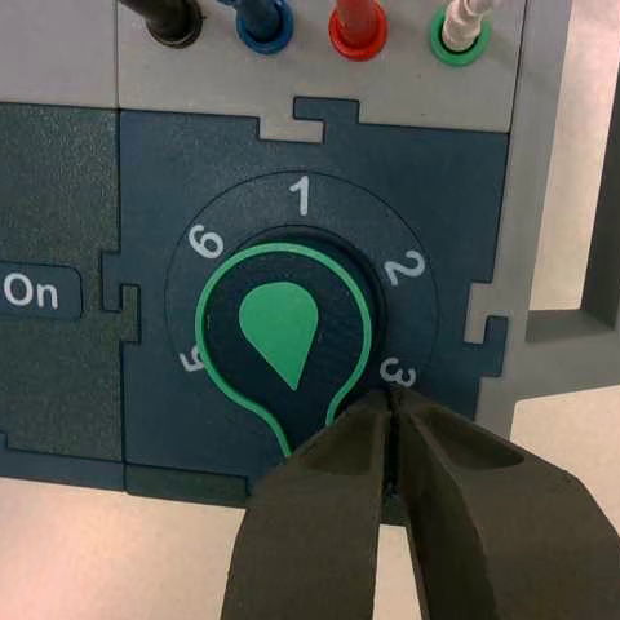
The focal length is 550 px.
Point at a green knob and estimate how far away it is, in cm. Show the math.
Position in the image: (280, 323)
Edges: (225, 261), (352, 388)
Size in pixels = sqrt((352 - 225)**2 + (388 - 261)**2) = 180 px
Physical size ~ 4.1 cm
Distance from the camera = focal length * physical size / size in pixels = 550 * 4.1 / 180 = 12.5 cm
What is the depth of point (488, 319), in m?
0.14
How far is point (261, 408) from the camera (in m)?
0.13
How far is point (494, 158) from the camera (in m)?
0.14
